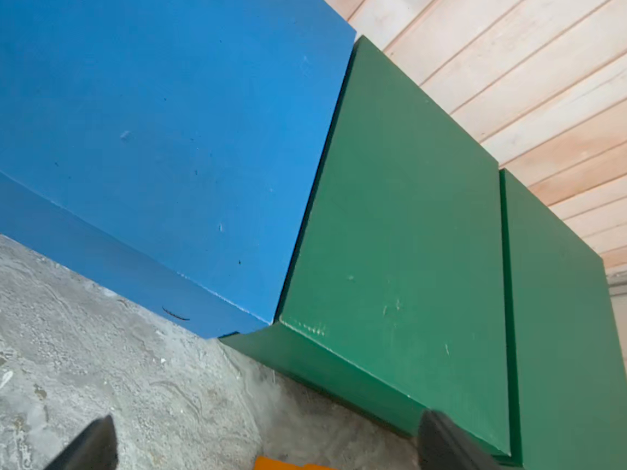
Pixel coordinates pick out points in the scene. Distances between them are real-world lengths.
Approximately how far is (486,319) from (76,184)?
0.361 m

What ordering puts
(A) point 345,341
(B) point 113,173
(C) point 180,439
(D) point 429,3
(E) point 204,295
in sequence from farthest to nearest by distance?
1. (D) point 429,3
2. (C) point 180,439
3. (A) point 345,341
4. (E) point 204,295
5. (B) point 113,173

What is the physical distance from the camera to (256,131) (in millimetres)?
279

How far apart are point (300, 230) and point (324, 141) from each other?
8.5 centimetres

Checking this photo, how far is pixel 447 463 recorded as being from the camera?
0.086 metres

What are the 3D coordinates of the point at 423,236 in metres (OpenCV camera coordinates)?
(0.100, 0.001, 0.360)

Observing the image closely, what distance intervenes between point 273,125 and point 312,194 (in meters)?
0.061

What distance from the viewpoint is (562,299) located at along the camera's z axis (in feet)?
1.570

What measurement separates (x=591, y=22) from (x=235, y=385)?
0.550 m

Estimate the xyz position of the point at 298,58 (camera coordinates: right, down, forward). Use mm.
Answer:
(-15, -153, 337)

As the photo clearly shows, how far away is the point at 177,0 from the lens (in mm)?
270

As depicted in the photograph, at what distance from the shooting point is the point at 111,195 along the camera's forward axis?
199 mm

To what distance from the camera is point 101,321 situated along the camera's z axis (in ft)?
0.913

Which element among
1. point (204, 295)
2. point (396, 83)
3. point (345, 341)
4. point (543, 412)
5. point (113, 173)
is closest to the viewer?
point (113, 173)

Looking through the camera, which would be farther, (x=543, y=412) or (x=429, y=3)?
(x=429, y=3)

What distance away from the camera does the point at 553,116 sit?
1.870 feet

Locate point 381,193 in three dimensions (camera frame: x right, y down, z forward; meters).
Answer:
(0.059, -0.035, 0.345)

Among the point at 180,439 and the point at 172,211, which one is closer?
the point at 172,211

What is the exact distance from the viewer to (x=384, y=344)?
11.29 inches

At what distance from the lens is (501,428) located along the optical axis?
33.9 centimetres

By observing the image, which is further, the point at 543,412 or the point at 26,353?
the point at 543,412

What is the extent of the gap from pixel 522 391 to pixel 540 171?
410 millimetres

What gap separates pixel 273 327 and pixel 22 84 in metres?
0.204
